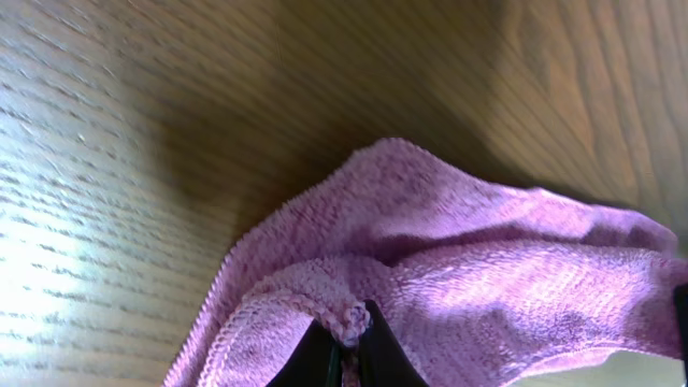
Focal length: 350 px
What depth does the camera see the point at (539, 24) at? About 0.13 m
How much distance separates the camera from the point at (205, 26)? About 0.08 m
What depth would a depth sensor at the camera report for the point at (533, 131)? About 0.16 m
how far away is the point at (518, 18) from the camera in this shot About 0.13 m
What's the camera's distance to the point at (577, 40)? About 0.15 m
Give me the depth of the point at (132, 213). About 0.10 m
